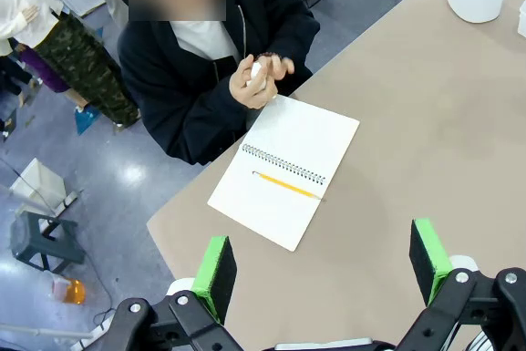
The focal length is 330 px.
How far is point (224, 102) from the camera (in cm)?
65.6
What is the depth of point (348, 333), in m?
0.471
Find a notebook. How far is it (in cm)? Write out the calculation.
Location: (296, 143)
Edges: (250, 228), (314, 106)
Size in pixels = √((314 - 250)² + (228 - 106)²) = 138 px
True size ≈ 27.7 cm
Depth = focal length × true size / size in pixels = 330 × 27.7 / 138 = 66.2 cm
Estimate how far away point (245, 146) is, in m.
0.682
